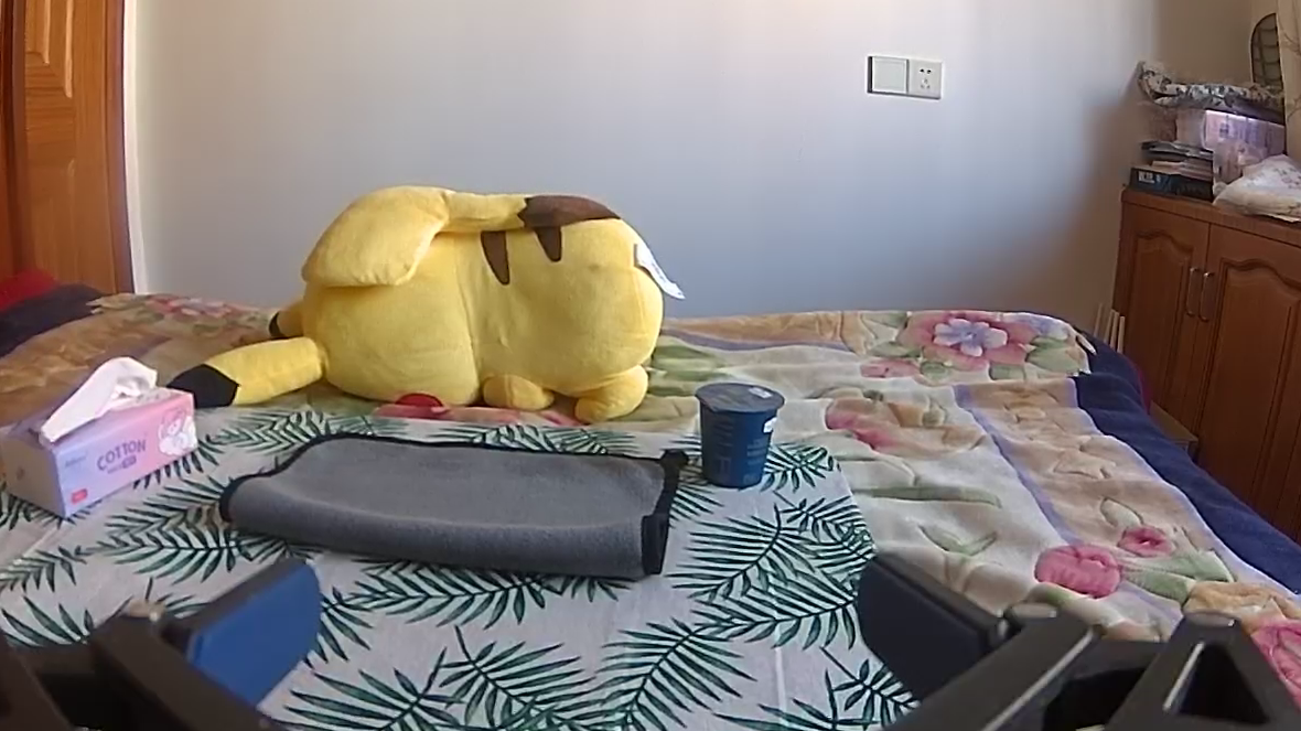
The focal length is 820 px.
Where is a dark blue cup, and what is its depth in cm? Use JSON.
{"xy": [739, 416], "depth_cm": 58.5}
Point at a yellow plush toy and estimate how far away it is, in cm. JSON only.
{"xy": [512, 301], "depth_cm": 80.0}
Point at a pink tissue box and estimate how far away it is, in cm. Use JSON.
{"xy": [114, 450], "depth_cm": 53.1}
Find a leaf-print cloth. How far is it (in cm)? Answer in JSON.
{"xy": [727, 665], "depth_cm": 39.3}
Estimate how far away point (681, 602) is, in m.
0.451
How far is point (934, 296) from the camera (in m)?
1.726
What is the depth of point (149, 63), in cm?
177.6
